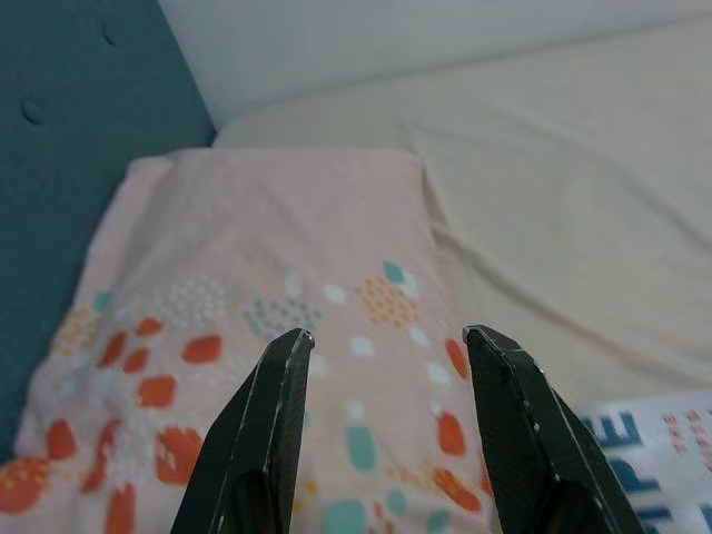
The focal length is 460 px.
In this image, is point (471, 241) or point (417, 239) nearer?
point (417, 239)

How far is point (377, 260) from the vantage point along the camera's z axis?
422 millimetres

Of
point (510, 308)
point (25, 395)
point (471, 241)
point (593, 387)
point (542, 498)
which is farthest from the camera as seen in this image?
point (471, 241)

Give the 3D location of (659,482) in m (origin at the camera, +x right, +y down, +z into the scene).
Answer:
(0.218, 0.156, 0.332)

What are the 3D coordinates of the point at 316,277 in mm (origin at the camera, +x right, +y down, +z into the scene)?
(-37, 8, 387)

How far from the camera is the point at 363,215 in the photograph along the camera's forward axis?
0.46 meters

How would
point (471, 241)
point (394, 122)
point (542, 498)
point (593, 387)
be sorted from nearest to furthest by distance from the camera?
point (542, 498)
point (593, 387)
point (471, 241)
point (394, 122)

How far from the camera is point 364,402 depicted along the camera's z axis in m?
0.31

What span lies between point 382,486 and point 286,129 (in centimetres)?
65.9

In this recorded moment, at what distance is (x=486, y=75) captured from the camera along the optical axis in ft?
2.67

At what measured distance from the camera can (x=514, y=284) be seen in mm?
495

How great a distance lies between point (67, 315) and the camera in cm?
40.7

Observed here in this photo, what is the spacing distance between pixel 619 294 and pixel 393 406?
0.29 m

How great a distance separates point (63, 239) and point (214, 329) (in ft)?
0.66

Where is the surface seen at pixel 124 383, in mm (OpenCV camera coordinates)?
(-164, 79, 314)

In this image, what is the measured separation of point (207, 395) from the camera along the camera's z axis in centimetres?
30.3

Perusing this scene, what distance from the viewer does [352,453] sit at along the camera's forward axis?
28.4 cm

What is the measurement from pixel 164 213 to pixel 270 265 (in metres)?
0.16

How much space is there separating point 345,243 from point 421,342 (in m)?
0.12

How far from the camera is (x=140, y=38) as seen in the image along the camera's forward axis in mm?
634

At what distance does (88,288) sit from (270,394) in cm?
41.5

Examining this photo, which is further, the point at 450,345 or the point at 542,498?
the point at 450,345
